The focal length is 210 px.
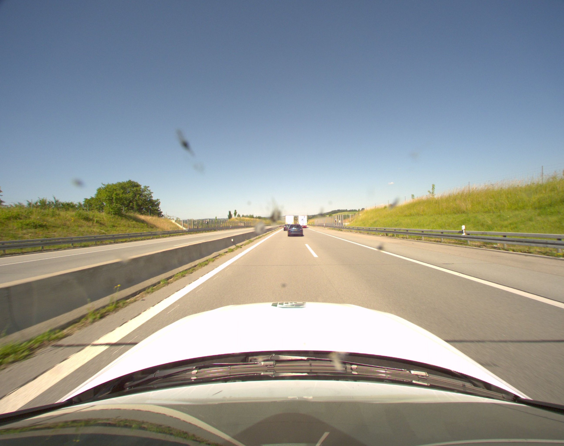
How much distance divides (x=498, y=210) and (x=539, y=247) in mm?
5569

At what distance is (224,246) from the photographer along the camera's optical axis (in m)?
11.5

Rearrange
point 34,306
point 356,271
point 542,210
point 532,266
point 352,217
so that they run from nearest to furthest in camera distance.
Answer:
point 34,306, point 356,271, point 532,266, point 542,210, point 352,217

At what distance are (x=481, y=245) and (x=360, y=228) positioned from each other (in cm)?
1683

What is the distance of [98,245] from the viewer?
18801 mm

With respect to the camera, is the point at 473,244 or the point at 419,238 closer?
the point at 473,244

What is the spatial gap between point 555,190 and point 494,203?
3.09m

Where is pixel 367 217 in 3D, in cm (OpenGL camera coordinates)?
(1459, 80, -3772)

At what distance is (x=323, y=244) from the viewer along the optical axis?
48.9 feet

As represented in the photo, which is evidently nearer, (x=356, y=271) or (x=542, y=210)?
(x=356, y=271)

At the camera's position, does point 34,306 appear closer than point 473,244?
Yes

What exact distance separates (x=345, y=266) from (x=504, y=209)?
14.1 meters

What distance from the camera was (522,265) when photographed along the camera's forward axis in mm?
7148

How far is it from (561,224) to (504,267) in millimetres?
6901

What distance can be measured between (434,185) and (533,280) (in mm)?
28673

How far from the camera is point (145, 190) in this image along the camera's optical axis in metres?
52.3

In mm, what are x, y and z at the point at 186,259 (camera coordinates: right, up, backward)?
(-3447, -1289, -7283)

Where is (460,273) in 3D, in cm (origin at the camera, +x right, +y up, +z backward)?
(503, -147, -609)

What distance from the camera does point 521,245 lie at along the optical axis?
1052 centimetres

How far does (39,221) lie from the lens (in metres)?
18.1

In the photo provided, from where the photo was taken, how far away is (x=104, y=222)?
81.5 ft

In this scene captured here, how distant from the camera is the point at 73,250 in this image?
14589mm

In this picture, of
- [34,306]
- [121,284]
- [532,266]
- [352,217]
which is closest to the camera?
[34,306]
